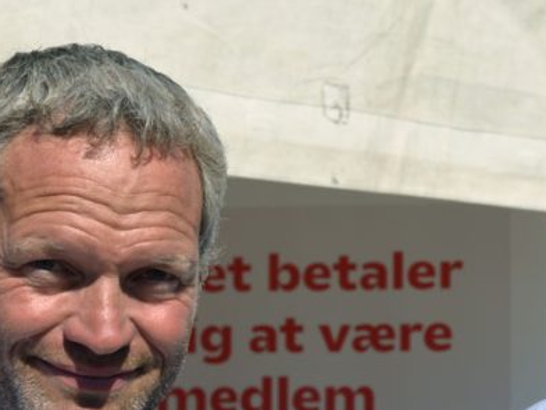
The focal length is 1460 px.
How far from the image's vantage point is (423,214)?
11.9 ft

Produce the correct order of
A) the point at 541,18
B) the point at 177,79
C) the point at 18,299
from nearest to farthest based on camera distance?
the point at 18,299 → the point at 177,79 → the point at 541,18

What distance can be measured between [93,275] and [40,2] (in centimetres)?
93

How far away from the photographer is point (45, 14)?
8.05 ft

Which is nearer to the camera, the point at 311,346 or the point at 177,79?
the point at 177,79

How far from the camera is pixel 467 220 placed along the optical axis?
3.60 metres

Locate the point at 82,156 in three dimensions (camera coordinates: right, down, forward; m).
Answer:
(-0.21, -0.05, 1.62)

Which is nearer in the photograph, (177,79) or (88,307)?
(88,307)

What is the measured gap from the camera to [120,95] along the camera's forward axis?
1.65 meters

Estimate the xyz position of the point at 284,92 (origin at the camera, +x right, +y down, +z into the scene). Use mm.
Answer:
(22, -212, 2767)

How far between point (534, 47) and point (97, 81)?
175 centimetres

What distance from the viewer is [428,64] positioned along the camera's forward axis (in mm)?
3010

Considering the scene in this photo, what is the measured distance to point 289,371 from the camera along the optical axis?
146 inches

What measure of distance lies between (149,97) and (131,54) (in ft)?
2.94

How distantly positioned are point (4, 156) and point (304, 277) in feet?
6.93

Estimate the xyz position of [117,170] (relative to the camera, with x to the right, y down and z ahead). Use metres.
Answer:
(-0.17, -0.04, 1.63)

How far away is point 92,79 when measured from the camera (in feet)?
5.43

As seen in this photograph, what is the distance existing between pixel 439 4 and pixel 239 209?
920 mm

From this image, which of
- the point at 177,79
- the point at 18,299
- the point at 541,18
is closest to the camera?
the point at 18,299

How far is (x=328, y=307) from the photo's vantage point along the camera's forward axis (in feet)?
12.1

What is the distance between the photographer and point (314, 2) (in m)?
2.84

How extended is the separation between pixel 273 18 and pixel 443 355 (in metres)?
1.16

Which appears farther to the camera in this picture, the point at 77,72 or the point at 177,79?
the point at 177,79
